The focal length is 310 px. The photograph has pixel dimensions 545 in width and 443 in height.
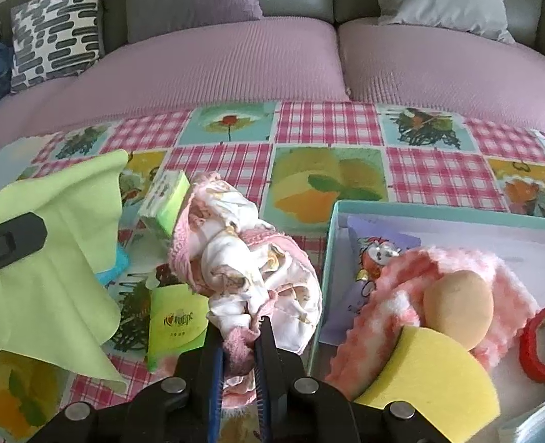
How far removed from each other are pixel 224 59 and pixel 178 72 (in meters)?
0.09

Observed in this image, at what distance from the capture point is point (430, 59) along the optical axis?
1.564 ft

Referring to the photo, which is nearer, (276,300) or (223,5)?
(276,300)

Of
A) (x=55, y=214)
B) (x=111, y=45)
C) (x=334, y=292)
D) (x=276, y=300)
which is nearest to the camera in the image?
(x=276, y=300)

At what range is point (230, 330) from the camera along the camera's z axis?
99mm

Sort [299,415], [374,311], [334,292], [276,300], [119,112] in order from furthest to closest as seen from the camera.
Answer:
[119,112], [334,292], [374,311], [276,300], [299,415]

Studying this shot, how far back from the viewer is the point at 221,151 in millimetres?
343

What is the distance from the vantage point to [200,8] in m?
0.68

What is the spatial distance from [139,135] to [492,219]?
0.42 m

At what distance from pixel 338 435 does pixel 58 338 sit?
0.424ft

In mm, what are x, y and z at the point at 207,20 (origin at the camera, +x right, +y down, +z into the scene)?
(-156, -546, 703)

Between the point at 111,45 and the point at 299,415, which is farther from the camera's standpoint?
the point at 111,45

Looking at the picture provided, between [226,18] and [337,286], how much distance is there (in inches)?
30.72

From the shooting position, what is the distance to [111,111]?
19.08 inches

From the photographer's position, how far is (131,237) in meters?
0.28

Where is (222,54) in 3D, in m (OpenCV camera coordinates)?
(-0.090, -0.334, 0.556)

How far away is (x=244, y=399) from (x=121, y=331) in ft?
0.49

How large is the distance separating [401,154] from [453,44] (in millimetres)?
467

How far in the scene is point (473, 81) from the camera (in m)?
0.42

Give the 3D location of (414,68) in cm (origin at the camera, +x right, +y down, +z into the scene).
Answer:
(25.3, -26.6, 45.8)

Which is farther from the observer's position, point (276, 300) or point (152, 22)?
point (152, 22)

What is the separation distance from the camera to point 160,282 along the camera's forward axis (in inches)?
9.56

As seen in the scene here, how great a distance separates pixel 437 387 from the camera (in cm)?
12.2
